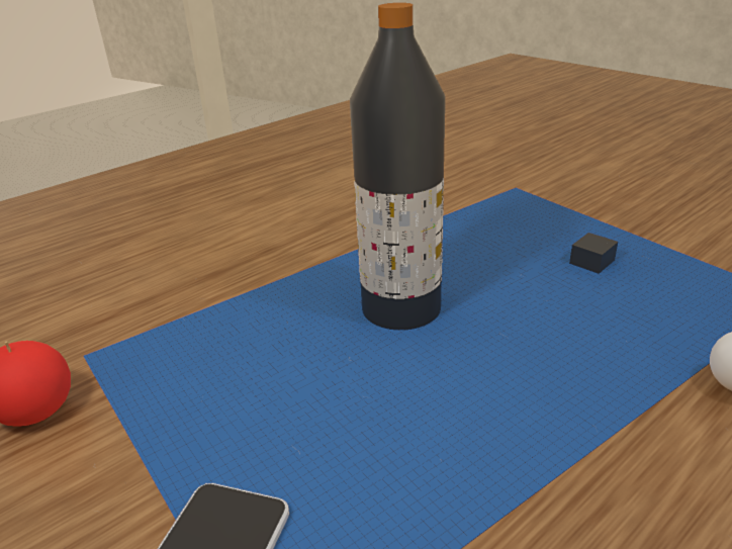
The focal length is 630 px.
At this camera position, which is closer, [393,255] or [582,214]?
[393,255]

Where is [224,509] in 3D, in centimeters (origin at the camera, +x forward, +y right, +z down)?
(46.6, -10.5, 17.5)

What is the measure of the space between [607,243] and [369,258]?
30.8 cm

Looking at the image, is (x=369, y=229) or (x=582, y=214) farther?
(x=582, y=214)

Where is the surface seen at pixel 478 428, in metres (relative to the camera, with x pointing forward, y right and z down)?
(0.536, 0.097, 0.132)

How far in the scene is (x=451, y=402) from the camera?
0.56 meters

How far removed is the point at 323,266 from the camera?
0.78 m

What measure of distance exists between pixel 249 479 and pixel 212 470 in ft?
0.11

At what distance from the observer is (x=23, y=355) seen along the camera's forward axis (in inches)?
21.31

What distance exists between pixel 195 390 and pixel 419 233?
0.855ft

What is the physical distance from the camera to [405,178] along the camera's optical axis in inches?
22.58

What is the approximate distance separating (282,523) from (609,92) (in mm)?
1240

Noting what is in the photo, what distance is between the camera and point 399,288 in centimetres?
63.5

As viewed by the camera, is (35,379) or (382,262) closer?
(35,379)

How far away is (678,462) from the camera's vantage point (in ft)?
1.62

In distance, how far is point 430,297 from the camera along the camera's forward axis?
2.144ft

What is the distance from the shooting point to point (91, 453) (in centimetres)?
53.3
